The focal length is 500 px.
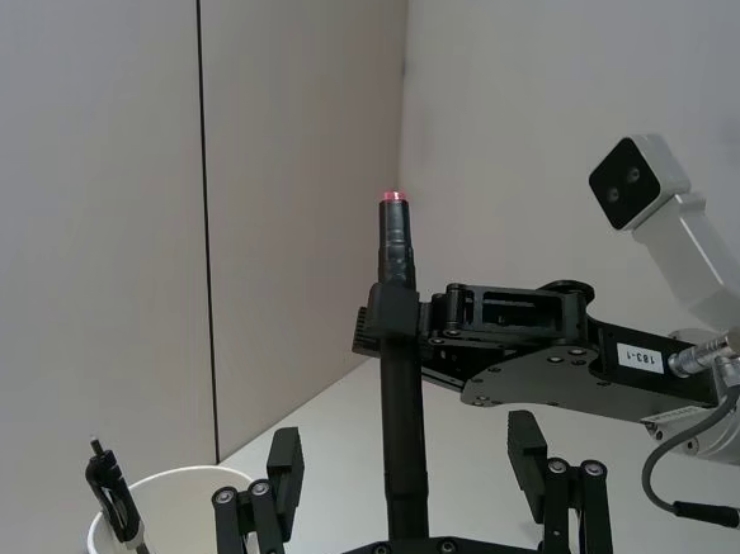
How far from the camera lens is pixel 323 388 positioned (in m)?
0.681

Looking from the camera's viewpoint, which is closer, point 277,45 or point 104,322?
point 104,322

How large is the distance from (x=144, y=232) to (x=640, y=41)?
60.9 centimetres

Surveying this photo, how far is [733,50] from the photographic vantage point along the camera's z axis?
56.4 cm

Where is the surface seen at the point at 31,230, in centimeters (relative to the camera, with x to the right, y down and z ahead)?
(-21.6, -3.0, 32.2)

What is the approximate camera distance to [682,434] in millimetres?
216

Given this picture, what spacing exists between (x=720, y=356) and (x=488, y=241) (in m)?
0.554

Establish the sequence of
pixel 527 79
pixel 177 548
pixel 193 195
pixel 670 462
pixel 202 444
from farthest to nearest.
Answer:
1. pixel 527 79
2. pixel 670 462
3. pixel 202 444
4. pixel 193 195
5. pixel 177 548

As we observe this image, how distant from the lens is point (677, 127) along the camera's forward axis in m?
0.603

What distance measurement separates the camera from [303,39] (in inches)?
20.69

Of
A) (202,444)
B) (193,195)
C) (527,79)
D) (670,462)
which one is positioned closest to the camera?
(193,195)

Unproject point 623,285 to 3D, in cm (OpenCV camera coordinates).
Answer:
(34.5, 1.2, 66.7)

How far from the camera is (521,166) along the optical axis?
0.690 metres

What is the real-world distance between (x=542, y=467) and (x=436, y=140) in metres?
0.637

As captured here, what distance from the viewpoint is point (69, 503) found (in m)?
0.369

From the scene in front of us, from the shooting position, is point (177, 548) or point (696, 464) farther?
point (696, 464)

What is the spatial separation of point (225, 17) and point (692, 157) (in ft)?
1.838

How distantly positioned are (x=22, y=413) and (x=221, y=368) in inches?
7.26

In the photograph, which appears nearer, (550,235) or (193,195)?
(193,195)

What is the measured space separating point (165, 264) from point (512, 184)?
48.1 cm

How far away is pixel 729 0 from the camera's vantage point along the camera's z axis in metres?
0.556

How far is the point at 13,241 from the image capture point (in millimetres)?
314

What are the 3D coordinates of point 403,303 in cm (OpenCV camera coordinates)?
(1.2, 1.0, 18.2)
